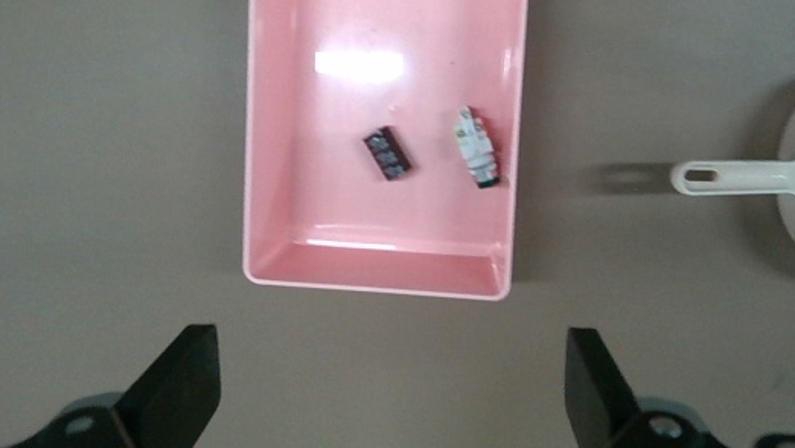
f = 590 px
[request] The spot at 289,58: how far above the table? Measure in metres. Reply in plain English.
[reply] Its height is 0.018 m.
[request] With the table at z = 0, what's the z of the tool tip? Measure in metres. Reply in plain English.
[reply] The tips are 0.455 m up.
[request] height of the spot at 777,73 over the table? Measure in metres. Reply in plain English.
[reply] Its height is 0.000 m.
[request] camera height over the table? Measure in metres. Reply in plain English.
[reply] The camera is at 0.613 m.
